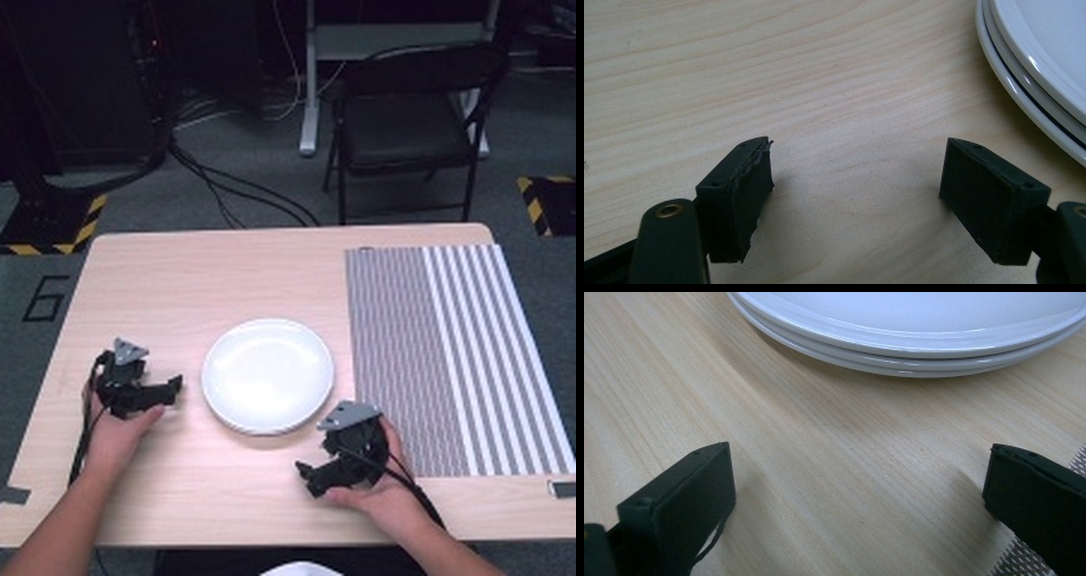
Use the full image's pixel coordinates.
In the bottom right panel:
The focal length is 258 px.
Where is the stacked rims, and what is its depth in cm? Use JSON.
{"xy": [914, 346], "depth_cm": 9.3}
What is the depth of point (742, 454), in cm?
10.6
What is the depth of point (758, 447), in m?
0.107
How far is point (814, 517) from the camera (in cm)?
9.4
